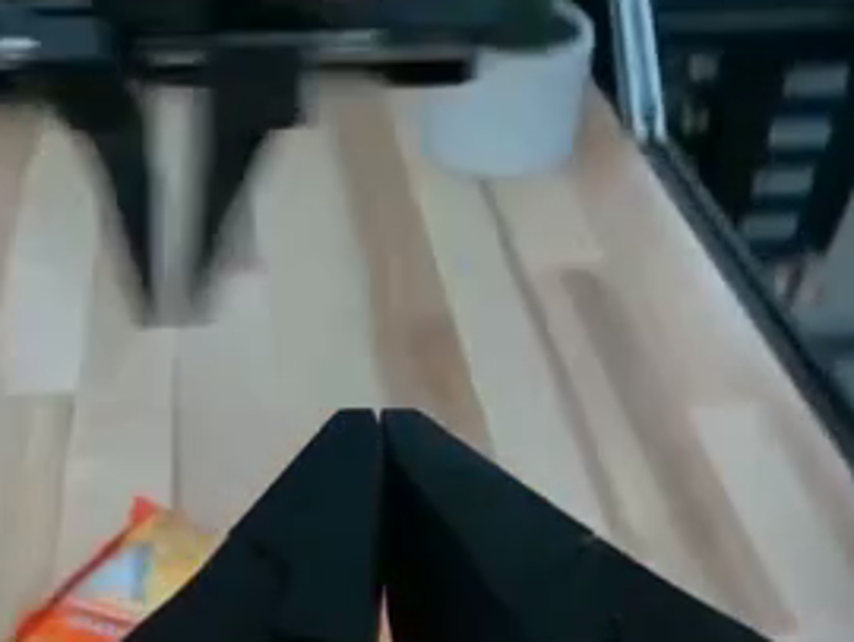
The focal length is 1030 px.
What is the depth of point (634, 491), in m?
0.420
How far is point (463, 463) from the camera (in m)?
0.090
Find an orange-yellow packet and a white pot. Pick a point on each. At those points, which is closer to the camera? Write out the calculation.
Orange-yellow packet: pixel (153, 555), depth ≈ 39.6 cm
White pot: pixel (504, 115), depth ≈ 58.4 cm
Comparison: 39.6 < 58.4
Closer: orange-yellow packet
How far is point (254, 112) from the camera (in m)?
0.295
